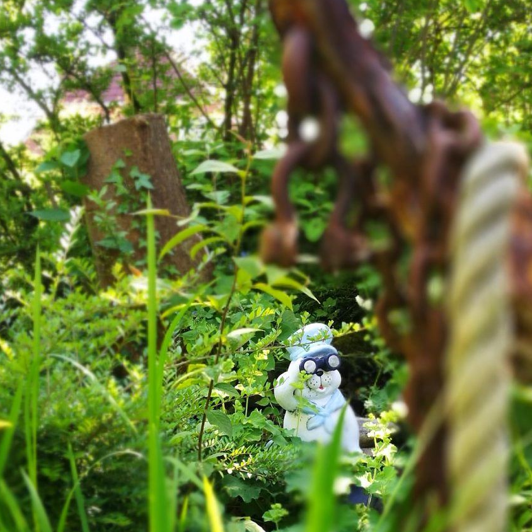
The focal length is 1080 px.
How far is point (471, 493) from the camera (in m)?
0.843
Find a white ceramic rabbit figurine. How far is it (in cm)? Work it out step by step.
Location: (316, 390)
Opposite edges: (302, 328), (343, 451)
Span in the image = sqrt((343 - 302)^2 + (451 - 328)^2) = 130 px
Actual span ≈ 27.2 cm
Depth = focal length * actual span / span in the image = 1080 * 27.2 / 130 = 226.0 cm
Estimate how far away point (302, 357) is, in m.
2.268
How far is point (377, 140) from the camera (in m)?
0.943
